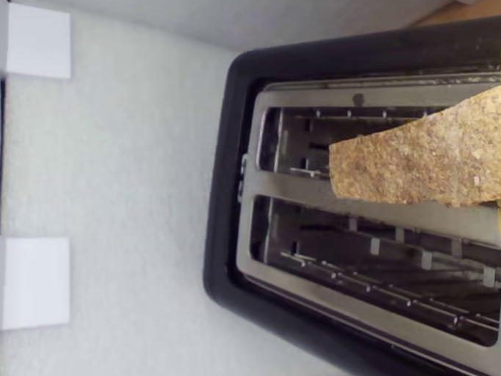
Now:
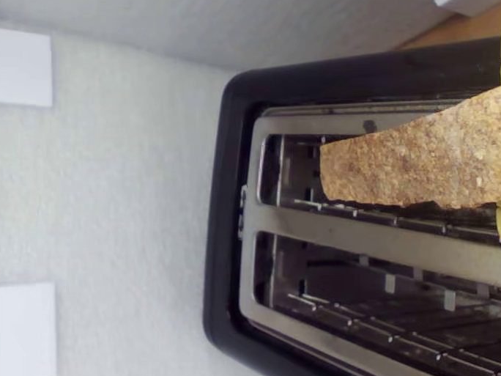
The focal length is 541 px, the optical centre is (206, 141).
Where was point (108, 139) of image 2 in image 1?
[122, 111]
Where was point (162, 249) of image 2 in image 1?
[169, 213]
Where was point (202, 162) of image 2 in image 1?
[209, 136]
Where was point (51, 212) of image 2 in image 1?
[68, 174]
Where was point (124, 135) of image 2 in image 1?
[137, 108]
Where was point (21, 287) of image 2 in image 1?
[41, 240]
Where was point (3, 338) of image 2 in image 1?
[24, 283]
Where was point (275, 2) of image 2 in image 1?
out of view
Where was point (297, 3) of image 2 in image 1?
out of view
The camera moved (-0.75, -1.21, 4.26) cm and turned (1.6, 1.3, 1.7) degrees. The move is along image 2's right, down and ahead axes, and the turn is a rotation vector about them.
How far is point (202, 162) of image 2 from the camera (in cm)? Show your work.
Match in image 1: (209, 136)
Lens distortion: small
With the camera's turn undone = (209, 136) rotated by (-1.6, -1.3, -1.7) degrees = (197, 151)
Parallax in y = 151 - 162 = -11 px
Pixels from centre = 151 - 141 = 10 px
Depth = (focal length * move down - pixels from centre * move ahead) / parallax = (541 * (-1.21) - 10 * 4.26) / (-11) = (-654.61 - 42.6) / (-11) = -697.21 / (-11) = 63.4 cm
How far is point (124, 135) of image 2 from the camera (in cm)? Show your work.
Match in image 1: (137, 108)
Lens distortion: small
With the camera's turn undone = (137, 108) rotated by (-1.6, -1.3, -1.7) degrees = (124, 125)
Parallax in y = 125 - 135 = -10 px
Pixels from centre = 125 - 141 = -16 px
Depth = (focal length * move down - pixels from centre * move ahead) / parallax = (541 * (-1.21) - (-16) * 4.26) / (-10) = (-654.61 - (-68.16)) / (-10) = -586.45 / (-10) = 58.6 cm
